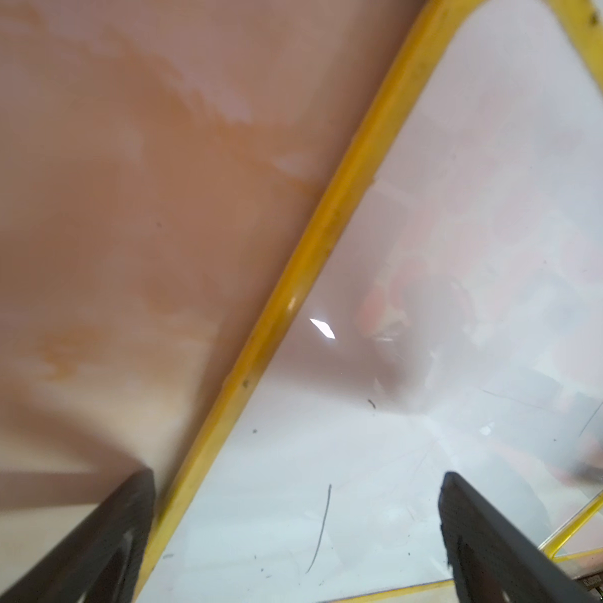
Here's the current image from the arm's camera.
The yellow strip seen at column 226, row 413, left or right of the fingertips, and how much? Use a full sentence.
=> The side offset from the fingertips to the yellow strip seen at column 226, row 413 works out to 1.9 cm to the left.
